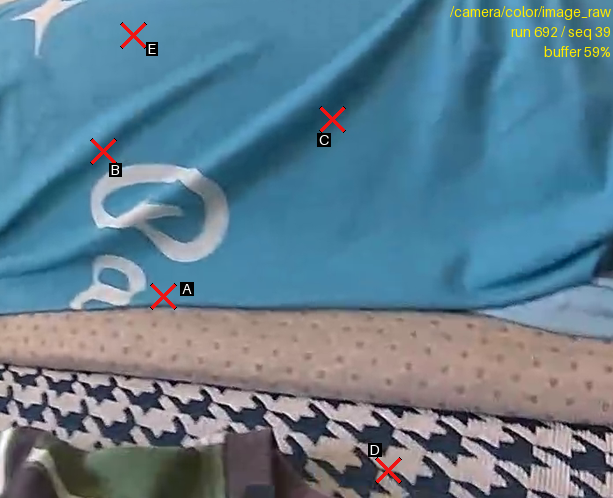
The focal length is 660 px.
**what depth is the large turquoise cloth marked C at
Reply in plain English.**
About 10.3 inches.

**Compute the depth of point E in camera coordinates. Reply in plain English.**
11.4 inches.

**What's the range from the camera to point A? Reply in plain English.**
It's roughly 11.3 inches from the lens.

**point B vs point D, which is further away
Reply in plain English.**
Point B sits farther back.

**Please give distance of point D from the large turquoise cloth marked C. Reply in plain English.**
Around 5.4 inches, point to point.

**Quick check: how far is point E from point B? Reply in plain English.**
Estimated: 2.2 inches.

